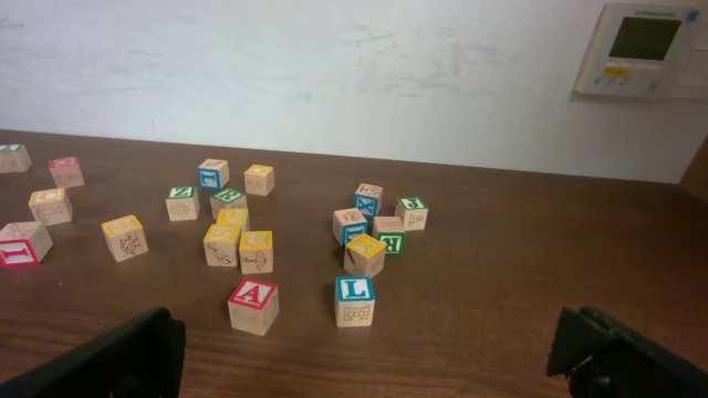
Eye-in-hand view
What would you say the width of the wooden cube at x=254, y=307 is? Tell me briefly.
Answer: It's about 1.6 inches across.
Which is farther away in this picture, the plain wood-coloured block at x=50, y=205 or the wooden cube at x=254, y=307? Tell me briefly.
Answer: The plain wood-coloured block, by depth.
